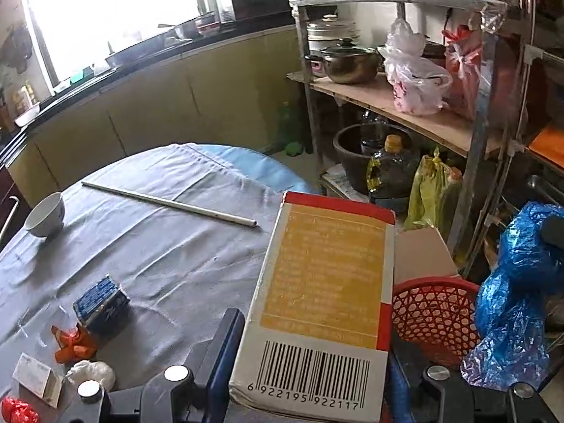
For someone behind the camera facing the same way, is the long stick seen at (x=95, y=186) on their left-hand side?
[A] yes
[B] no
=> [A] yes
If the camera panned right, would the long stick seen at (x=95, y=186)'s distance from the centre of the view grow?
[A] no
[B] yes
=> [B] yes
